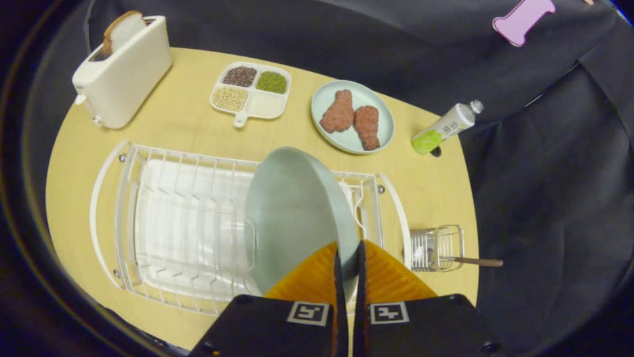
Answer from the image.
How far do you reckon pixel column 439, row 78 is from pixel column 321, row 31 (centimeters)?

42.9 cm

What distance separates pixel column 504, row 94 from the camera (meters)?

0.559 m

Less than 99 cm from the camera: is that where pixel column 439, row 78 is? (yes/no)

Yes

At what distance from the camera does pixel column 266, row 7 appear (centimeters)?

37.1 cm

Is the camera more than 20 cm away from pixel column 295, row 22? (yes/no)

Yes

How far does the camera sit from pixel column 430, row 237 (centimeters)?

37.6 cm

